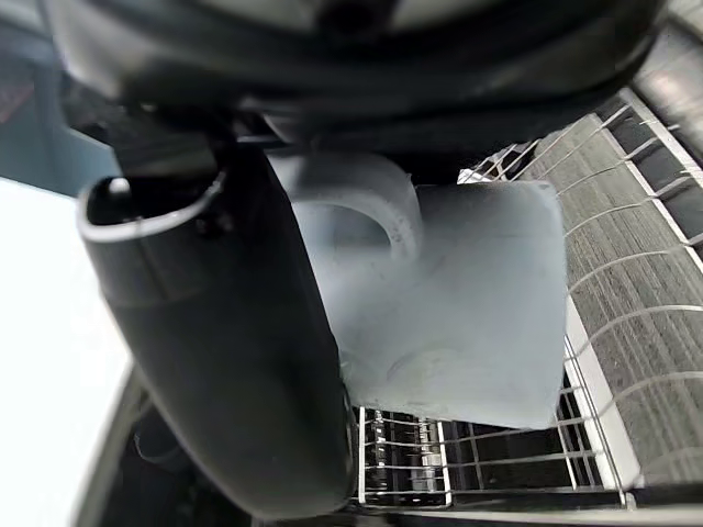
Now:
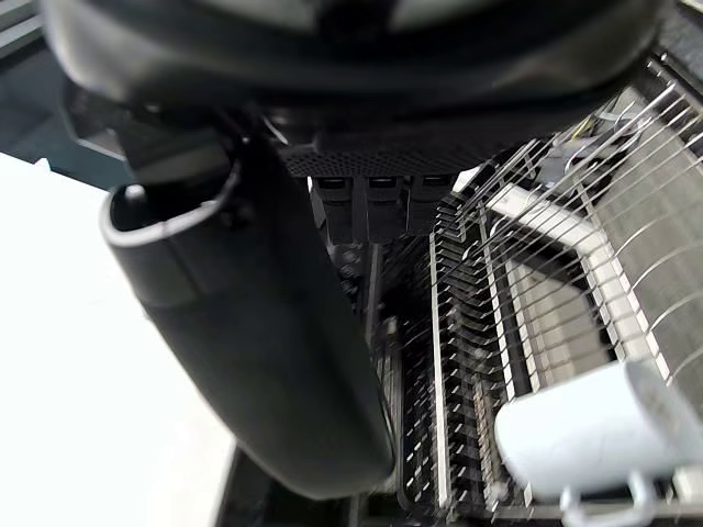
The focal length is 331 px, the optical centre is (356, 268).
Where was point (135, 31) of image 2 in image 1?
on the gripper
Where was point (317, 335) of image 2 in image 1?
on the gripper
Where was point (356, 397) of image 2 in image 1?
on the gripper
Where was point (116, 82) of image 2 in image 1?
on the gripper
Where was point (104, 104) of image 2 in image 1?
on the gripper
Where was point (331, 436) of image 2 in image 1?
on the gripper
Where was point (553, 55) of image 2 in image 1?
on the gripper
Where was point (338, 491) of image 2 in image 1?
on the gripper
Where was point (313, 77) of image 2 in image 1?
on the gripper
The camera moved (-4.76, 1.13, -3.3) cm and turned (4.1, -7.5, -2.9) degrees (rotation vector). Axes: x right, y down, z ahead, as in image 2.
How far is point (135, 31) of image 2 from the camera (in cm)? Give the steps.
In image 1: it moves with the camera, so can't triangulate
Depth by eye ≈ 4.1 cm
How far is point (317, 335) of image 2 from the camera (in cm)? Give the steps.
In image 1: it moves with the camera, so can't triangulate
Depth by eye ≈ 6.6 cm
